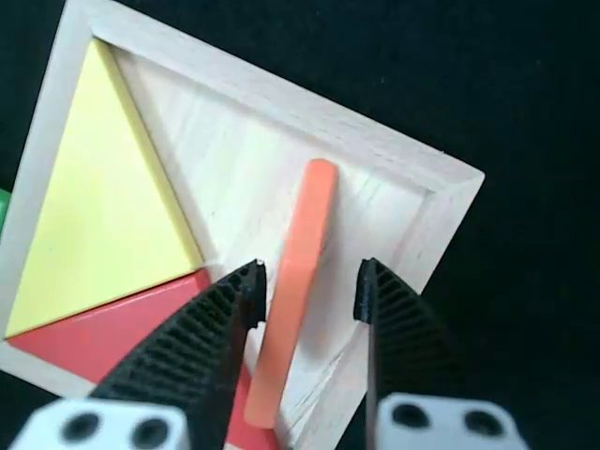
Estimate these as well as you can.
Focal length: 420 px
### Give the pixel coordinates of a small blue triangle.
I can't find the small blue triangle in this picture.

### What is the depth value of the spot at pixel (52, 201)? Answer in inches. Reply in plain English.
The spot at pixel (52, 201) is at a depth of 5.3 inches.

### How far away does the spot at pixel (448, 19) sit from the point where this was shot? Answer in inches. Reply in plain English.
The photo places the spot at pixel (448, 19) at a depth of 4.7 inches.

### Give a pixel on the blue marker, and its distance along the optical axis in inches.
There isn't a blue marker in this view.

### Give a pixel on a yellow triangle, and its distance along the optical axis in inches.
(104, 207), 5.3 inches

### square wooden tray visible? (yes/no)
Yes

